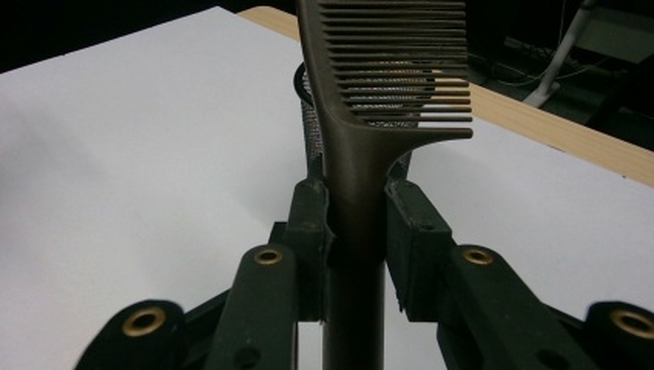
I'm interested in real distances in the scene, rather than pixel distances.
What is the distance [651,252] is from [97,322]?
1.239 ft

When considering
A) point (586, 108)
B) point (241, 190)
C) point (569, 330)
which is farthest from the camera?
point (586, 108)

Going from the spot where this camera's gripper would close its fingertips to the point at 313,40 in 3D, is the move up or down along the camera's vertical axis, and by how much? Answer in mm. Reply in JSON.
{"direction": "up", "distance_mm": 48}

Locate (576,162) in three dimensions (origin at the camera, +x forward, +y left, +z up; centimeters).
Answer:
(29.4, -22.1, 1.9)

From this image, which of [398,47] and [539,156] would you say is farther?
[539,156]

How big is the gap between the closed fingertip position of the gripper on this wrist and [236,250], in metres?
0.156

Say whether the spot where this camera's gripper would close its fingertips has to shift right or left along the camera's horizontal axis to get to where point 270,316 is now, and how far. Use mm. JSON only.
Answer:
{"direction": "left", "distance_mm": 18}

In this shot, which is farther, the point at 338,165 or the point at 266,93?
the point at 266,93

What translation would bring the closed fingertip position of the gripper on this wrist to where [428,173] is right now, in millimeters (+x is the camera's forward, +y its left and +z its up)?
(180, -80, 16)

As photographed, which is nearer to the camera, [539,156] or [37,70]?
[539,156]

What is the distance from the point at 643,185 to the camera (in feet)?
0.900

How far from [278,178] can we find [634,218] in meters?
0.282

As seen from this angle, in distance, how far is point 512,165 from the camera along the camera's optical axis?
29.5 centimetres

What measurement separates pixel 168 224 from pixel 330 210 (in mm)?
207

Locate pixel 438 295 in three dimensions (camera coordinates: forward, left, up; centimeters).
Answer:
(7.3, -2.5, -2.4)

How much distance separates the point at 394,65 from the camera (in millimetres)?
96

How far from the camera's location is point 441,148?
1.029 feet

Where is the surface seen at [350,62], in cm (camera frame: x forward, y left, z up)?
(9.6, -0.7, 3.5)

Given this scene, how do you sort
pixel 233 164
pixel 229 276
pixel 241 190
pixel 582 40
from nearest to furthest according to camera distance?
pixel 229 276 → pixel 241 190 → pixel 233 164 → pixel 582 40

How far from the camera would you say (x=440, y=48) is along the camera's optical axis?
0.097 meters

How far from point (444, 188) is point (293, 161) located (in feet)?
0.439

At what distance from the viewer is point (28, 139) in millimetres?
335

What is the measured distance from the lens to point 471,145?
0.316m

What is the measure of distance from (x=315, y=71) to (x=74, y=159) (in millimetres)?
321

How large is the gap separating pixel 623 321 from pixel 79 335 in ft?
0.853

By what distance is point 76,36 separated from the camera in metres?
0.921

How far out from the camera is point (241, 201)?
0.904 ft
